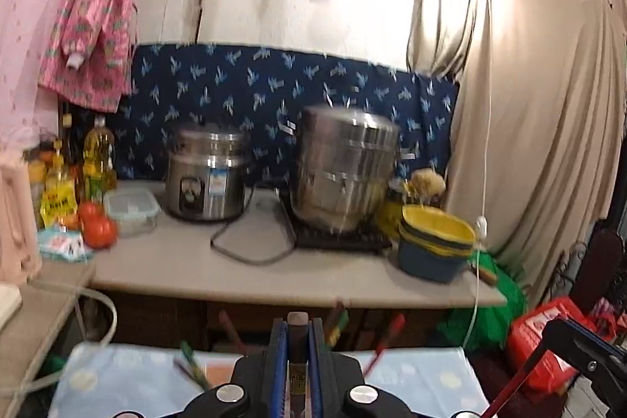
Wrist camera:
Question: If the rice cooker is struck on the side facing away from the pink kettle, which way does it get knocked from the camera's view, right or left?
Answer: left

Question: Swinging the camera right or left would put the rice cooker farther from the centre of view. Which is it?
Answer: right

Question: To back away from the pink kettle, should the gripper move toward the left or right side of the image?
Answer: right

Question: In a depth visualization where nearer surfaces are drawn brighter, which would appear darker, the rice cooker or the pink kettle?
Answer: the rice cooker

